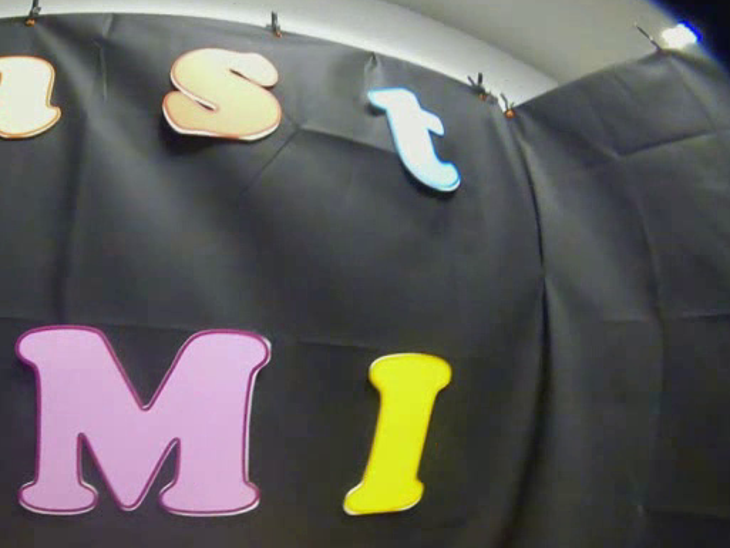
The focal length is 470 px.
shallower of the spot at pixel (x=168, y=454) and the spot at pixel (x=202, y=140):
The spot at pixel (x=168, y=454)
farther-by the spot at pixel (x=520, y=392) vs the spot at pixel (x=263, y=191):
253 mm
the spot at pixel (x=131, y=264) z distance from camera:
608 mm
sensor-to-spot at pixel (x=111, y=375) distance:
549 mm
the spot at pixel (x=232, y=414)–the spot at pixel (x=168, y=454) distance:
120 mm
the spot at pixel (x=232, y=414) range from camera:
631 mm
